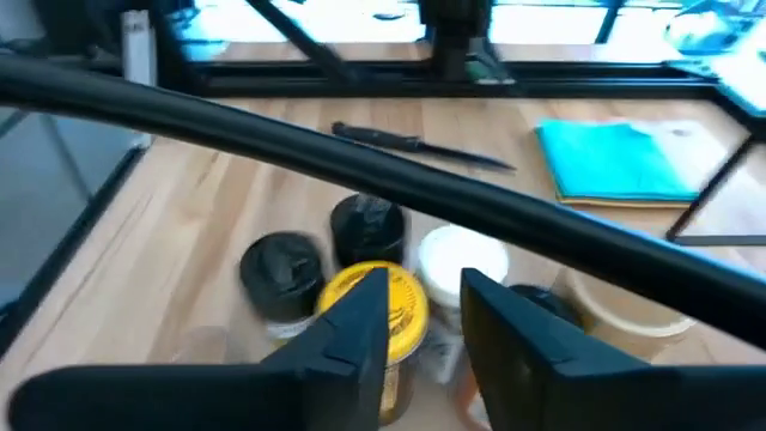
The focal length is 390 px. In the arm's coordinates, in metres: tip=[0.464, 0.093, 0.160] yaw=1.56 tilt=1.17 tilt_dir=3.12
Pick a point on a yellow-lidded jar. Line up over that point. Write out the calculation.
Yellow-lidded jar: pixel (407, 314)
Going straight down, the gripper lands: below the picture
Offset right in the picture: about -0.002 m
Offset up in the picture: about 0.028 m
Picture right, in the arm's axes = (cos(yaw), sin(yaw)) = (cos(1.56), sin(1.56)) = (0.011, 1.000)
Picture up, in the arm's axes = (-sin(yaw), cos(yaw)) = (-1.000, 0.011)
Move = offset right * picture right + offset up * picture up = -0.002 * (0.011, 1.000) + 0.028 * (-1.000, 0.011) = (-0.028, -0.002) m
Target = tip + move = (0.464, 0.093) + (-0.028, -0.002) = (0.436, 0.091) m
Distance to move = sqrt((-0.028)^2 + (-0.002)^2) = 0.028 m
Lined up to begin with (within 0.02 m)? 0.028 >= 0.02, so no
